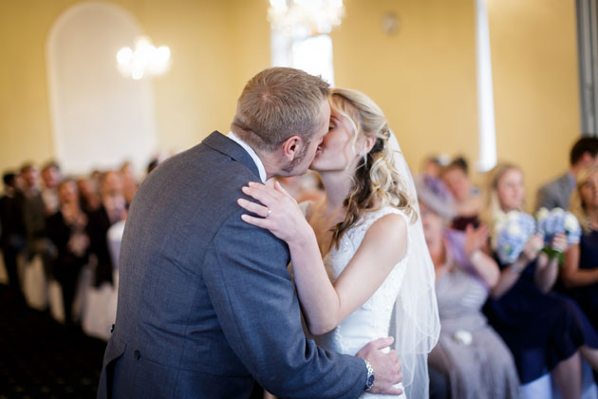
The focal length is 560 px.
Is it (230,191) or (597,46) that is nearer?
(230,191)

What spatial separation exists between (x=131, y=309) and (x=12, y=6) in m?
10.2

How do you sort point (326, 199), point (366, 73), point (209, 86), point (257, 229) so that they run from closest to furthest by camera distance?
point (257, 229), point (326, 199), point (366, 73), point (209, 86)

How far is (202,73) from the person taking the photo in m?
12.4

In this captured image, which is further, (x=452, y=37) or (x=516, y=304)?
(x=452, y=37)

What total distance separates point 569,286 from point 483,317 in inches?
28.2

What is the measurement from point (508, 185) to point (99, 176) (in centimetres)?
503

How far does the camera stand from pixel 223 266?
55.9 inches

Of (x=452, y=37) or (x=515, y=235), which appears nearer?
(x=515, y=235)

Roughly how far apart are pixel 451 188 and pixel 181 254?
456 centimetres

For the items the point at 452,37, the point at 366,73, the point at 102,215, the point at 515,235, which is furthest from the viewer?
the point at 366,73

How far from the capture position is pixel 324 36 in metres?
10.5

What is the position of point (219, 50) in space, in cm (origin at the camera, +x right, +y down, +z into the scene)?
(-178, -334, 1262)

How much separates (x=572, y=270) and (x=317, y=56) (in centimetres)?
812

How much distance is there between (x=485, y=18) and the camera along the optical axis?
298 inches

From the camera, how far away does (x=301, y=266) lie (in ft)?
5.08

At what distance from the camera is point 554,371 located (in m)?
3.20

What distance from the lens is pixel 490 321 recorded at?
3.38 m

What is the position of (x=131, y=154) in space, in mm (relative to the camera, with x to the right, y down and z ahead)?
(-3489, -939, 11703)

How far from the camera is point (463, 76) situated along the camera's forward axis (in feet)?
26.0

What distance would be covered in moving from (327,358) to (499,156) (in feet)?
20.6

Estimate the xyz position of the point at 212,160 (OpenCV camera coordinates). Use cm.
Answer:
(-24, -11, 154)

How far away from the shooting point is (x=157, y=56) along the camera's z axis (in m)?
10.2
